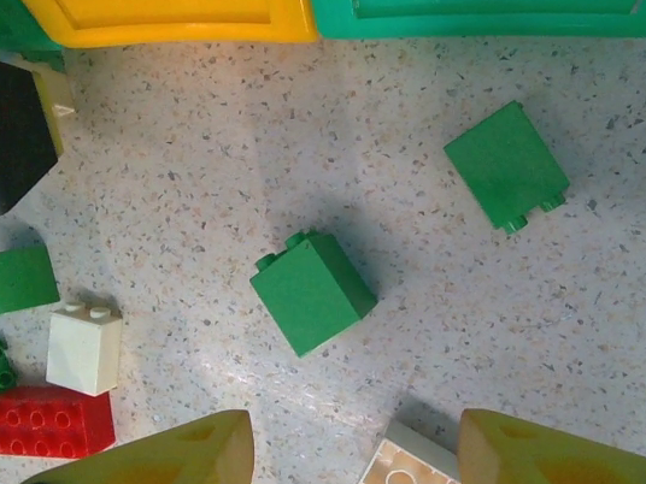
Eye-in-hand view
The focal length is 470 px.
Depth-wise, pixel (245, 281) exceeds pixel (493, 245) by 0.036 m.
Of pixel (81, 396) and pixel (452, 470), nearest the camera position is pixel (452, 470).
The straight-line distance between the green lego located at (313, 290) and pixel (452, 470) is 0.094 m.
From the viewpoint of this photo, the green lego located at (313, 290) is 0.185 m away.
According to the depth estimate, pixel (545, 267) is 0.187 m from the camera.
